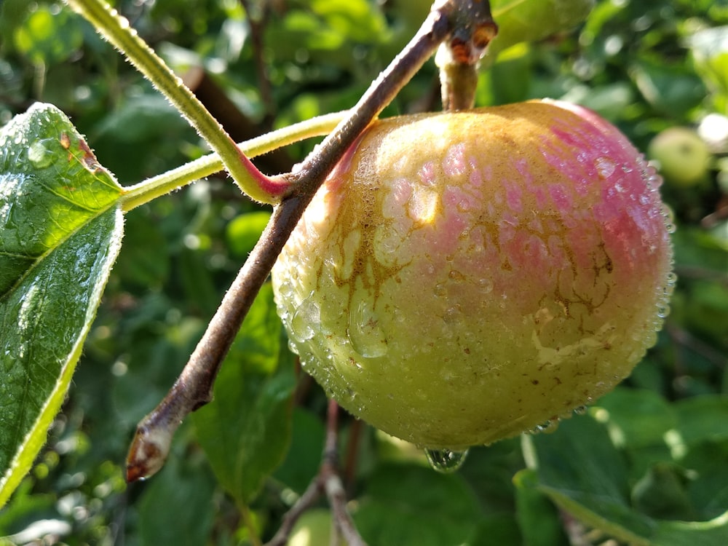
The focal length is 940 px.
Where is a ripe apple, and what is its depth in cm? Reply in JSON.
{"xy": [477, 270], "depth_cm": 15.1}
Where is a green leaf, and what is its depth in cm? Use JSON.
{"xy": [249, 405], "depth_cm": 22.4}
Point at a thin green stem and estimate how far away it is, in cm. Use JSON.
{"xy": [217, 165], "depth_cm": 15.5}
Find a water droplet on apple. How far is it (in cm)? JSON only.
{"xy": [365, 330], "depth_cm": 15.6}
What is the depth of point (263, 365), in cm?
22.2
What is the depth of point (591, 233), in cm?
15.5
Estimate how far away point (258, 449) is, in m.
0.227
